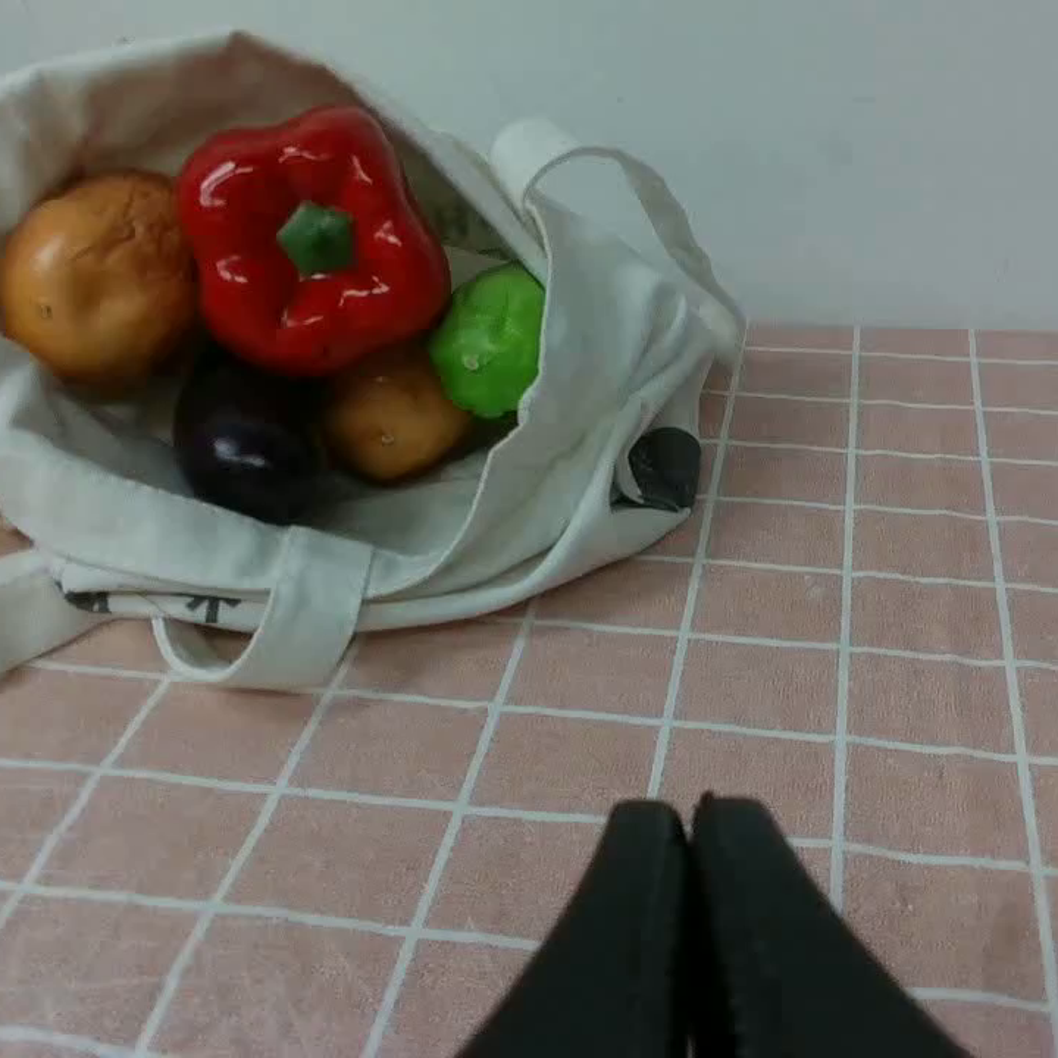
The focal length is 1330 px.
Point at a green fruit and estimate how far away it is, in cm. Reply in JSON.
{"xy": [491, 340], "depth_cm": 42.9}
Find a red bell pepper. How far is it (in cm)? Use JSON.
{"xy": [307, 281], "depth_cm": 40.6}
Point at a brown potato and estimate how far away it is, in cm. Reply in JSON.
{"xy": [97, 271], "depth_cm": 39.0}
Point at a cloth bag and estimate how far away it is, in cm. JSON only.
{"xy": [575, 485], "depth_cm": 41.5}
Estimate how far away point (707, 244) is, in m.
0.585
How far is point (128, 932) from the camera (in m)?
0.314
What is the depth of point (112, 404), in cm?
42.2
